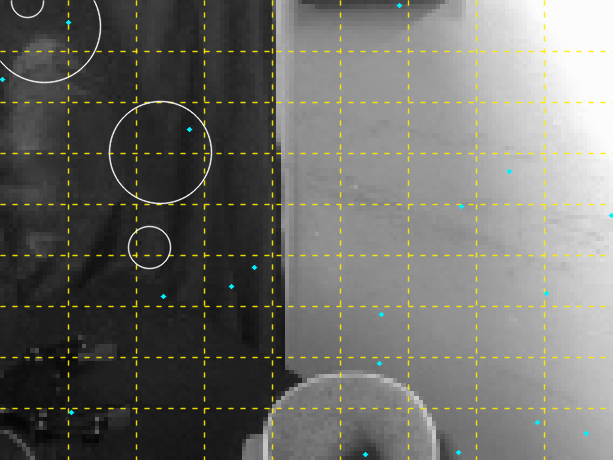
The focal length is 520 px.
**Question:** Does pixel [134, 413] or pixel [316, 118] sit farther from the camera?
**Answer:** Pixel [316, 118]

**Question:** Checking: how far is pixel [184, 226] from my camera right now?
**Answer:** ~0.974 meters

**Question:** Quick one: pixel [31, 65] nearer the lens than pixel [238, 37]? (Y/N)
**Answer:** Y

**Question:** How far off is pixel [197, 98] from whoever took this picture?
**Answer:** ~0.905 meters

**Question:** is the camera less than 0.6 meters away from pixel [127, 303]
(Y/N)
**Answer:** N

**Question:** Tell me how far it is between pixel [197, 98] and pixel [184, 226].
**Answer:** ~0.233 meters

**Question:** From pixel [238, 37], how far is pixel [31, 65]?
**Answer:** ~0.325 meters

